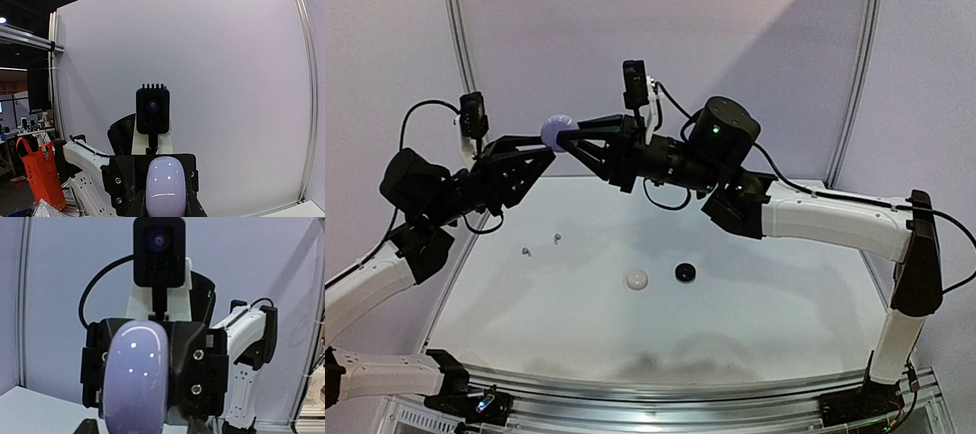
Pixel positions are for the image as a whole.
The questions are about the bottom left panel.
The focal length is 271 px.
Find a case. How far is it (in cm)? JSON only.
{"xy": [137, 383], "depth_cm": 7.8}
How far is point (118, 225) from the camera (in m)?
0.852
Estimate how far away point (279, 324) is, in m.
0.781
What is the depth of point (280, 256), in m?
0.761
